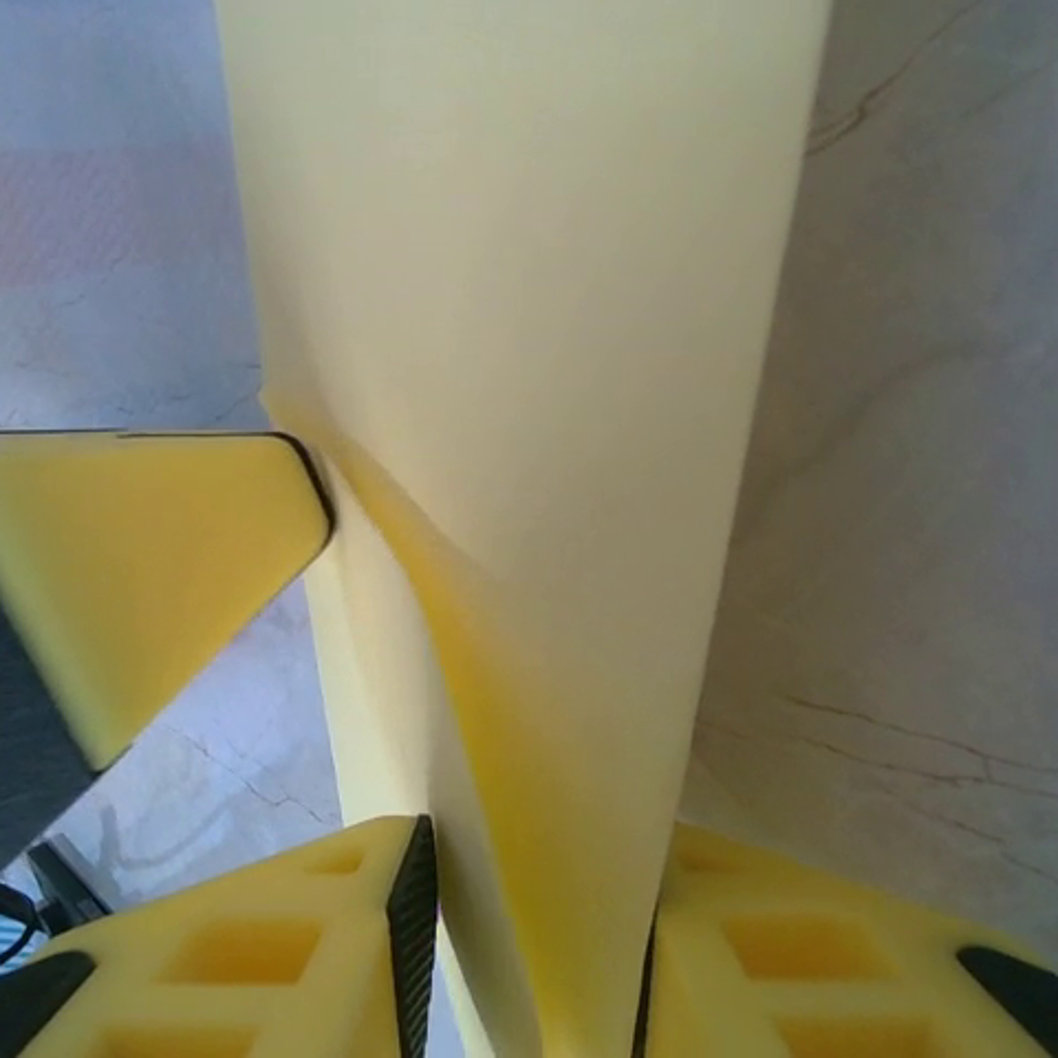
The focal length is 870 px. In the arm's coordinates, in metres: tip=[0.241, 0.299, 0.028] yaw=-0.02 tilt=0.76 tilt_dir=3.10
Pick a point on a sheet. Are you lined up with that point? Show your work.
Sheet: pixel (538, 331)
Where the gripper would land if lowered straight down: (519, 858)
Gap right in the image ≈ -0.004 m
Gap up in the image ≈ 0.054 m
Image right, in the arm's axes = (cos(yaw), sin(yaw)) = (cos(-0.02), sin(-0.02)) = (1.000, -0.020)
Image up, in the arm's axes = (-sin(yaw), cos(yaw)) = (0.020, 1.000)
Move = gap right × image right + gap up × image up = -0.004 × (1.000, -0.020) + 0.054 × (0.020, 1.000) = (-0.003, 0.054) m
Target = tip + move = (0.241, 0.299) + (-0.003, 0.054) = (0.238, 0.353) m
Distance to move = √((-0.003)² + 0.054²) = 0.054 m
Lined up (within 0.02 m)? 0.054 ≥ 0.02, so no
